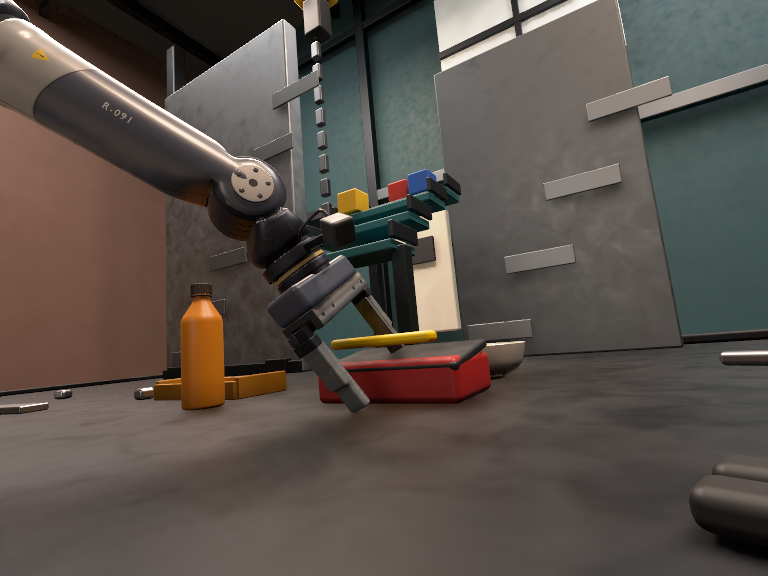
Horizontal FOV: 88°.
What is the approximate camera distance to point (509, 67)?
1.159 metres

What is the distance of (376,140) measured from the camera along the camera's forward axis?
4.699 metres

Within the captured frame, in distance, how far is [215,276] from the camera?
1561 millimetres

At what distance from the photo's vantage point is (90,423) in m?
0.479

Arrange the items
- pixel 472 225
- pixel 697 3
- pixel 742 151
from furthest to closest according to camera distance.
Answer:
pixel 697 3 > pixel 742 151 > pixel 472 225

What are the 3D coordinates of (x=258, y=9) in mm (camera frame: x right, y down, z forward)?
(-1675, -3717, 5284)

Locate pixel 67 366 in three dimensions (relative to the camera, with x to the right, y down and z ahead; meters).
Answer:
(-3.557, 0.882, 4.450)

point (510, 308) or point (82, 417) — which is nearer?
point (82, 417)

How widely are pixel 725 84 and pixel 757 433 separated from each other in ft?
12.985

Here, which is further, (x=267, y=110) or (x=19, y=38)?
(x=267, y=110)

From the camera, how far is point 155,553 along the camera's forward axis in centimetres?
13.3

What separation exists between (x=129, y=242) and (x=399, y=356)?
587.3cm

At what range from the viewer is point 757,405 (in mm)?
271

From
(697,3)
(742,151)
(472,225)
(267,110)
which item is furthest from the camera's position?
(697,3)

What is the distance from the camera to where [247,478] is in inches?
8.15

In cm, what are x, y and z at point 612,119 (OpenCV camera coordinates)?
(58.2, -42.9, 100.8)

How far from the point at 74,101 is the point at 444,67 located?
448.2cm

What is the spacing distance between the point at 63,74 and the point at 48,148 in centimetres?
579.2

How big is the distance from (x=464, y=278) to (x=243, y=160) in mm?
883

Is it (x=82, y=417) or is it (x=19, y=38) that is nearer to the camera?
(x=19, y=38)

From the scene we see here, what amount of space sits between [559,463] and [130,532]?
0.185 metres

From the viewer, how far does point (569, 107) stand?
106.4 cm

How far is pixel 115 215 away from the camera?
512.2 cm
